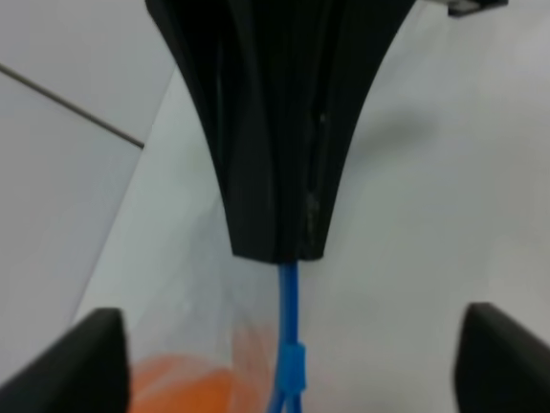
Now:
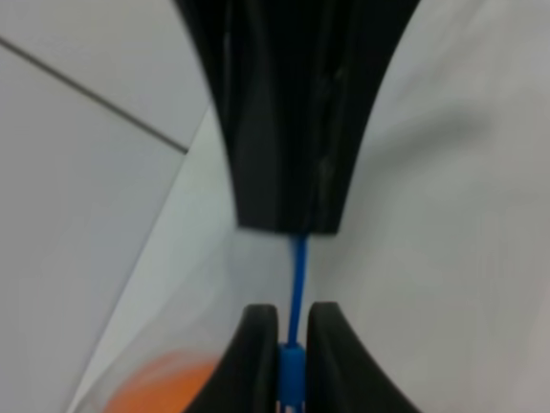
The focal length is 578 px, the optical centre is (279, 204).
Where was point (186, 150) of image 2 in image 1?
[142, 145]
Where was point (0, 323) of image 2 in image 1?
out of view
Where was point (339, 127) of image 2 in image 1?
[323, 167]
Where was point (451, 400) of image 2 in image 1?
[416, 383]
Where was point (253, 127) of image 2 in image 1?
[246, 168]
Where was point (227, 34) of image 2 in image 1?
[217, 81]
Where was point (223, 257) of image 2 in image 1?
[190, 253]
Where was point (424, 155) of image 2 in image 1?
[381, 155]
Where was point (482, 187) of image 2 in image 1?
[436, 186]
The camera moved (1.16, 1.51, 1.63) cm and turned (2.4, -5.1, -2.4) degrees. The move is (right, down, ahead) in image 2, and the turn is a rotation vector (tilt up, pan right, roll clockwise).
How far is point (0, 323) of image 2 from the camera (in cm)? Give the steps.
In image 1: out of view, so can't triangulate
Estimated depth ≈ 46.1 cm
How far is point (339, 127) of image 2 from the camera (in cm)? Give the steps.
In image 1: (323, 167)
Lens distortion: small
With the camera's turn undone = (323, 167) rotated by (-2.4, 5.1, 2.4) degrees = (376, 194)
Parallax in y = 194 - 127 = 67 px
Pixels from centre = 194 - 204 = -10 px
Depth = (focal length · move down - pixels from centre · move ahead) / parallax = (578 · 1.51 - (-10) · 1.63) / 67 = (872.78 - (-16.3)) / 67 = 889.08 / 67 = 13.3 cm
